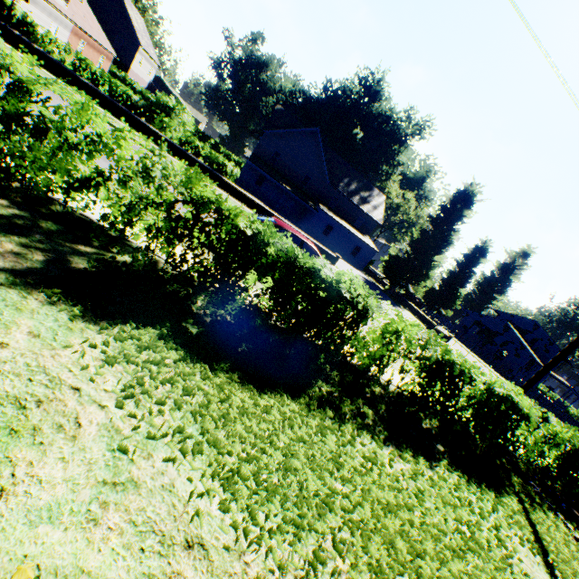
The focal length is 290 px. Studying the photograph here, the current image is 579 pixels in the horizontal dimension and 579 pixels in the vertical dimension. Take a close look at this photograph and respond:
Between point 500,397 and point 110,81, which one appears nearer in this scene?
point 500,397

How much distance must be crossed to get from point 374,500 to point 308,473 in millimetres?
1069

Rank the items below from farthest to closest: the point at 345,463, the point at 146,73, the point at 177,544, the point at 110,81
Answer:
the point at 146,73, the point at 110,81, the point at 345,463, the point at 177,544

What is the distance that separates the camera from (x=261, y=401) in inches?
153

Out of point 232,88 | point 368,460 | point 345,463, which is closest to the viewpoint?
point 345,463

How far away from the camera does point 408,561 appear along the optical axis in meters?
3.18

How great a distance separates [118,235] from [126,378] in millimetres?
3180

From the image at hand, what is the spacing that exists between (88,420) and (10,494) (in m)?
0.65

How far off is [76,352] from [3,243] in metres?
1.86

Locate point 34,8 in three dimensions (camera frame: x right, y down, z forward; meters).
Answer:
(-21.41, -23.62, 24.34)

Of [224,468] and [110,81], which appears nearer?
[224,468]

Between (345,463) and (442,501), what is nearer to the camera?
(345,463)

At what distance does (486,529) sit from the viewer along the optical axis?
479cm

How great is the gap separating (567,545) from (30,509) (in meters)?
9.50

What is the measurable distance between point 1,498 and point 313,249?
8.00 metres

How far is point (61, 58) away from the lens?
666 inches

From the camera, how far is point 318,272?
4.97 metres

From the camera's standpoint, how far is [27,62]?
13.6 ft

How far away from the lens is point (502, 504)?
5855 millimetres

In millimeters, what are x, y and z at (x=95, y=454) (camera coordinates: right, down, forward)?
(-1494, 1271, 2229)

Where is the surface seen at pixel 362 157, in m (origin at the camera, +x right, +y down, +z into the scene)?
(12.06, -21.80, 47.94)

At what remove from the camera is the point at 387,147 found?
51.7 m

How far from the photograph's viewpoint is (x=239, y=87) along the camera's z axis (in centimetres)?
7006
